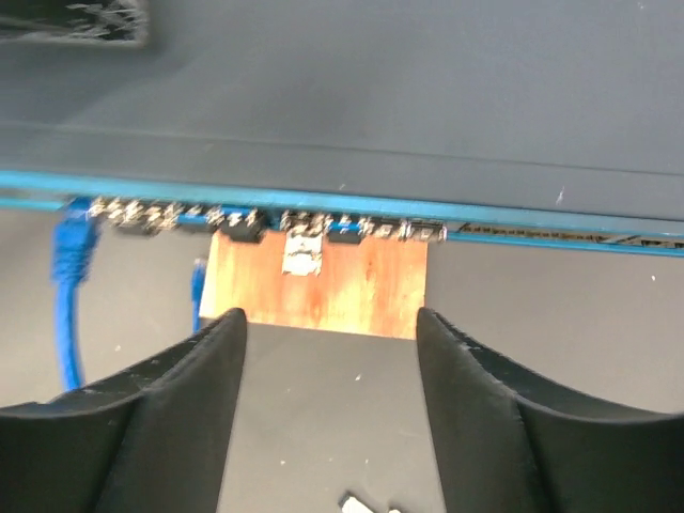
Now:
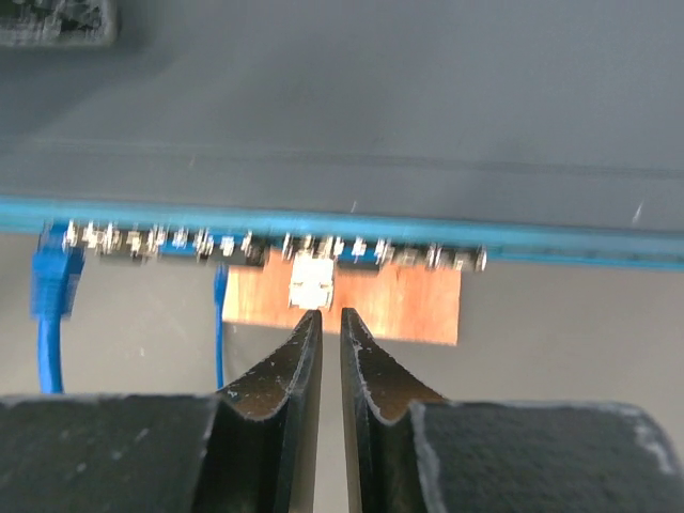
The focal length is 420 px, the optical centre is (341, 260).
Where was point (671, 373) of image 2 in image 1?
[610, 365]
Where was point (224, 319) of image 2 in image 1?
[201, 315]
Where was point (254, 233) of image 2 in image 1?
[259, 207]
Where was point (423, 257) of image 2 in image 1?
[397, 230]
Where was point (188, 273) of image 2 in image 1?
[166, 270]
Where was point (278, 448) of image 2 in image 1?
on the gripper
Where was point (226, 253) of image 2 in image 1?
[232, 224]
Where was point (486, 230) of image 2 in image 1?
[447, 208]
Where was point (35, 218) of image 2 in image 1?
[66, 191]
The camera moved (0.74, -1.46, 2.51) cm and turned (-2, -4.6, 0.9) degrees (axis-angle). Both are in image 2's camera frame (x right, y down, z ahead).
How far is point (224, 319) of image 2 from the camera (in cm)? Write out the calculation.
In image 1: (201, 315)
Lens distortion: small
With the camera's turn undone = (201, 315) rotated by (2, 4.6, -0.9) degrees = (239, 301)
Parallax in y = 301 - 319 = -18 px
Pixels from centre = 301 - 260 = 41 px
Depth = (focal length * move down - pixels from centre * move ahead) / parallax = (420 * (-1.46) - 41 * 2.51) / (-18) = (-613.2 - 102.91) / (-18) = -716.11 / (-18) = 39.8 cm
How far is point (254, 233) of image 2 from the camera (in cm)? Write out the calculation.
In image 1: (259, 207)
Lens distortion: small
With the camera's turn undone = (259, 207) rotated by (2, 4.6, -0.9) degrees = (292, 194)
Parallax in y = 194 - 233 = -39 px
Pixels from centre = 194 - 260 = -66 px
Depth = (focal length * move down - pixels from centre * move ahead) / parallax = (420 * (-1.46) - (-66) * 2.51) / (-39) = (-613.2 - (-165.66)) / (-39) = -447.54 / (-39) = 11.5 cm
